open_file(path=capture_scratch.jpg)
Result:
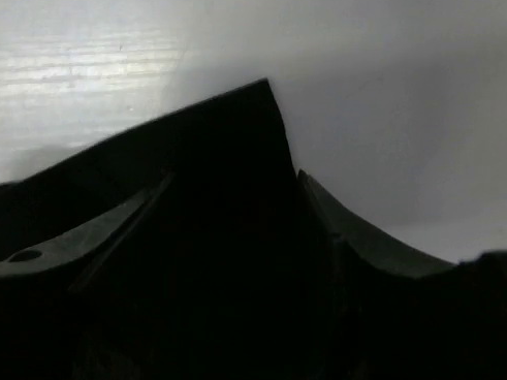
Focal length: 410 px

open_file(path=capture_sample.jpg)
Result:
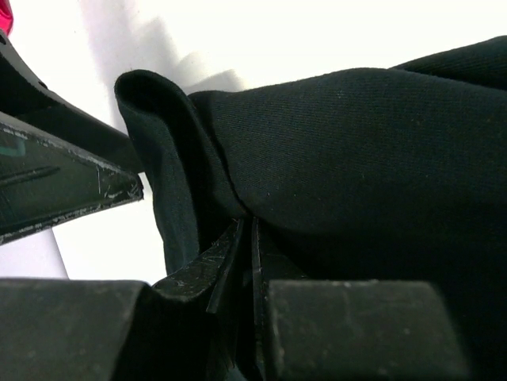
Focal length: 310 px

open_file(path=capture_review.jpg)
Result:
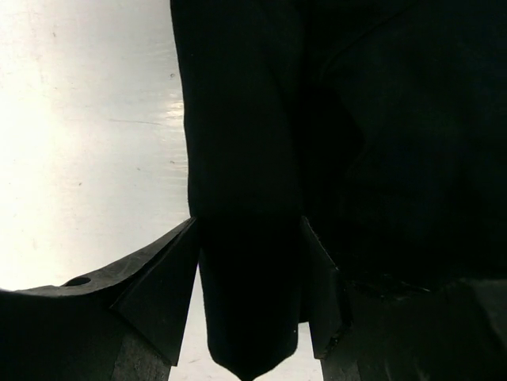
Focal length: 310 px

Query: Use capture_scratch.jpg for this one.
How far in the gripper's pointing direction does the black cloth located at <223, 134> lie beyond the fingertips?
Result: 1 centimeter
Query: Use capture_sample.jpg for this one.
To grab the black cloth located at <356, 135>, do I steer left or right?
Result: right
